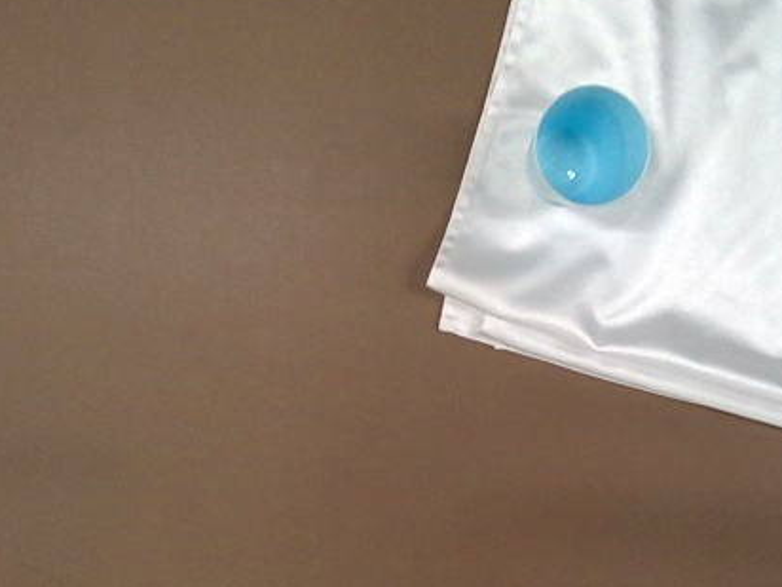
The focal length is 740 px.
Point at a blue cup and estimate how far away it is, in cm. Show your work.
Pixel: (591, 141)
Endpoints: (555, 191), (628, 101)
Apparent size = sqrt((628 - 555)**2 + (191 - 101)**2) = 116 px
Actual size ~ 7.4 cm
Depth = focal length * actual size / apparent size = 740 * 7.4 / 116 = 47.2 cm
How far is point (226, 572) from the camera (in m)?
0.602
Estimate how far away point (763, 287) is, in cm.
56.3
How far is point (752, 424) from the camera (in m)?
0.580
